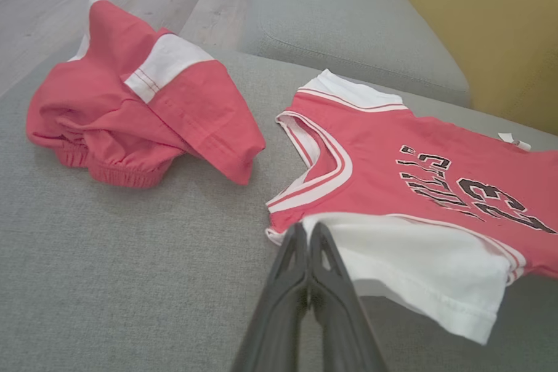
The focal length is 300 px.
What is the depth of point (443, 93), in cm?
71.1
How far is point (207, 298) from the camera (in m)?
0.223
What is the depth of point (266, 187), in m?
0.290
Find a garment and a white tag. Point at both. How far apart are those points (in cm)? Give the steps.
Garment: at (136, 105), depth: about 23.9 cm
White tag: at (505, 137), depth: about 49.1 cm
Difference across the image: about 46.7 cm
Depth difference = 49.1 - 23.9 = 25.2 cm
Distance = sqrt(difference across the image^2 + depth difference^2) = sqrt(46.7^2 + 25.2^2) = 53.1 cm
